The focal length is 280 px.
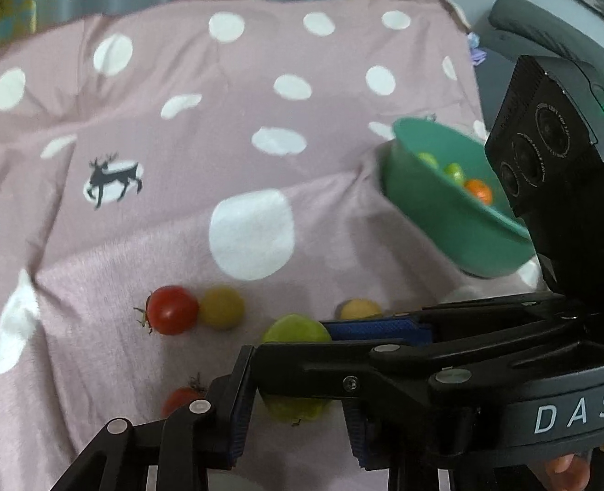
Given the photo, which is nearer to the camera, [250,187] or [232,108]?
[250,187]

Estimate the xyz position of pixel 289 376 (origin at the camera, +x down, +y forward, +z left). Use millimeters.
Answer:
(40, 80, 4)

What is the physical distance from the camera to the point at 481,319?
3.93 inches

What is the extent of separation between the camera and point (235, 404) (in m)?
0.073

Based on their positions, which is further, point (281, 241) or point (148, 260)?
point (281, 241)

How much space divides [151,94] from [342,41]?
388 mm

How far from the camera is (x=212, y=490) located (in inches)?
3.73

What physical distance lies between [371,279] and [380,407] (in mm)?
151

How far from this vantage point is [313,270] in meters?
0.205

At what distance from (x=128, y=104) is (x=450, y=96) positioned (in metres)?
0.642

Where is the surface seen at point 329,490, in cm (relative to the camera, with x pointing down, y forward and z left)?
(12.4, 10.4, -1.5)

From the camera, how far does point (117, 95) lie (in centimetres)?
33.5

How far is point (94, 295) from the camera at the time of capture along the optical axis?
0.473ft

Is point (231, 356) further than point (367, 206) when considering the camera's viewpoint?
No

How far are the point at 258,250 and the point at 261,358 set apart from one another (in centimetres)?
12.2

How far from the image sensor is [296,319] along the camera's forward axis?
0.112 metres

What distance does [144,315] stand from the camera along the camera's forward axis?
0.154 metres

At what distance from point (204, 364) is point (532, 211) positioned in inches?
7.32

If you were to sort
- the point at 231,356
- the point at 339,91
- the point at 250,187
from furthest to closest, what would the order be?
the point at 339,91
the point at 250,187
the point at 231,356

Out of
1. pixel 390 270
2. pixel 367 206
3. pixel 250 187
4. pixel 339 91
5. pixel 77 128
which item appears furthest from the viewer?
pixel 339 91

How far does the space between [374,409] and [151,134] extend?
378 millimetres

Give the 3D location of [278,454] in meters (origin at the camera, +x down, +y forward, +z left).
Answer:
(0.106, 0.116, 0.012)

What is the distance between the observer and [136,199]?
223 mm
